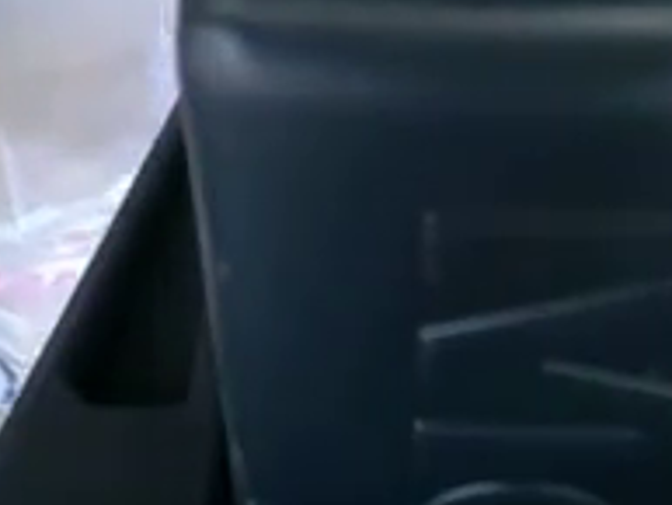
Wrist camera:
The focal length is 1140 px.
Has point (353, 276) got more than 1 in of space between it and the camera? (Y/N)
Y
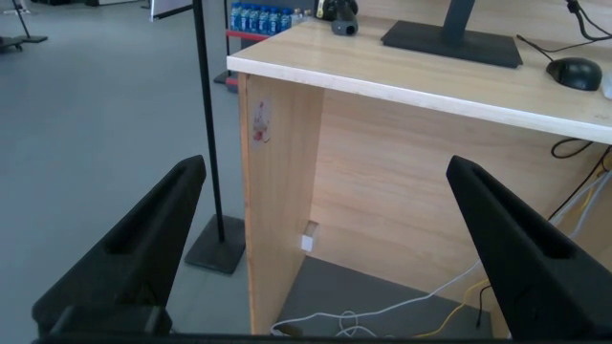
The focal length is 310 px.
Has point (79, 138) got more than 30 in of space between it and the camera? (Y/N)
Y
